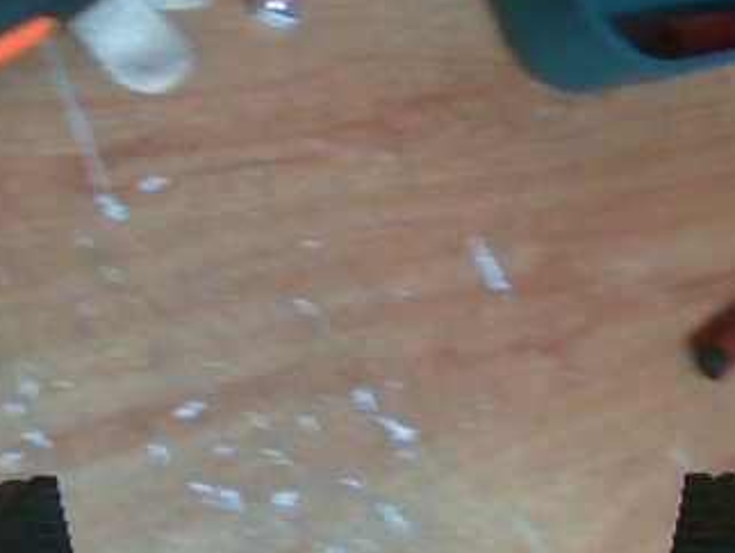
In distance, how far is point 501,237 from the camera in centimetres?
41.6

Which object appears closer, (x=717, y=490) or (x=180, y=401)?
(x=717, y=490)

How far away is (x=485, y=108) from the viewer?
427 millimetres

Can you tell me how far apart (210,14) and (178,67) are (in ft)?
0.119

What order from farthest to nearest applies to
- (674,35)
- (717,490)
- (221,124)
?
(674,35) > (221,124) > (717,490)

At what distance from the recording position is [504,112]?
43.3cm

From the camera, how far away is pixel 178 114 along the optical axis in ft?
1.129

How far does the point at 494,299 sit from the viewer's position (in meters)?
0.406

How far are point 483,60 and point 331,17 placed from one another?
8.5cm

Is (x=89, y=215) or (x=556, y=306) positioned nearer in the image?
(x=89, y=215)

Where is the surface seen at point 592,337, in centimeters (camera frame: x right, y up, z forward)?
(10.9, -2.9, 43.3)

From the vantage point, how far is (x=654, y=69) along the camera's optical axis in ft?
1.308

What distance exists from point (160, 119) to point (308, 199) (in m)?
0.068

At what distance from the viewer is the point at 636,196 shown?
469mm

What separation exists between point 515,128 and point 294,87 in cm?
12.1

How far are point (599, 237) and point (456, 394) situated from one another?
4.84 inches

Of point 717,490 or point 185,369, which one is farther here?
point 185,369

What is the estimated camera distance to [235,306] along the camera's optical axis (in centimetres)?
34.1

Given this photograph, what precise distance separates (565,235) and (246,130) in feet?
0.559

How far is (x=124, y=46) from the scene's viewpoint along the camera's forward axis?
331mm

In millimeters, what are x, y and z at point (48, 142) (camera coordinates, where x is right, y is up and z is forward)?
(-115, 48, 316)

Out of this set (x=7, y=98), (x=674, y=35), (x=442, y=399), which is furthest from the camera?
(x=674, y=35)

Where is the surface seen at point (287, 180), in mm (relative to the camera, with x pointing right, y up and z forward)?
(-33, 39, 363)
